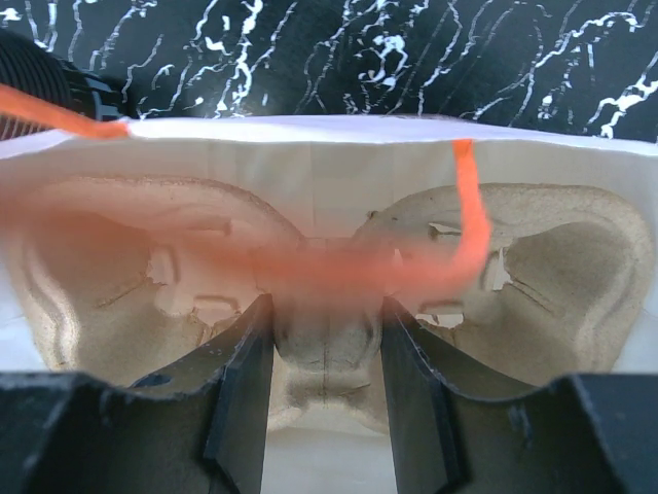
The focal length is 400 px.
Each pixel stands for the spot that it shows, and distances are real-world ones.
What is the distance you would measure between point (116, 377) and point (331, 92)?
0.279m

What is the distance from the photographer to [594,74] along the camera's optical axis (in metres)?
0.324

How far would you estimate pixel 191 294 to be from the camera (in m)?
0.169

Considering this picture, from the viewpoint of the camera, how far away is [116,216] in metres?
0.125

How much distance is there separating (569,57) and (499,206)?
29.0cm

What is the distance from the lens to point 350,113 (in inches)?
13.70

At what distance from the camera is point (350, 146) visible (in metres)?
0.151

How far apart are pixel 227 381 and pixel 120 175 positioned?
77 mm

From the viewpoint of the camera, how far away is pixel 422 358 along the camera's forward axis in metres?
0.087

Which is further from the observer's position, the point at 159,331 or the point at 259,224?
the point at 159,331

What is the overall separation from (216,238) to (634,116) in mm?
359

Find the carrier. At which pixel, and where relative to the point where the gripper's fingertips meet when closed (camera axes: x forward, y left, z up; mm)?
(545, 279), offset (0, -81, 9)

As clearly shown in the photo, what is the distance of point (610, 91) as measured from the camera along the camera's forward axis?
32.6cm

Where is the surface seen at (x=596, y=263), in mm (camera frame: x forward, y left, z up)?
(131, -87, -4)

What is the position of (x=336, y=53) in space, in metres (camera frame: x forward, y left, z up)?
(0.337, -0.003, 0.167)

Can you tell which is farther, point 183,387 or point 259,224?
point 259,224

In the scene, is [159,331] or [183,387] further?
[159,331]

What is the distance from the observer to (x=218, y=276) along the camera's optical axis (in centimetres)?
16.2
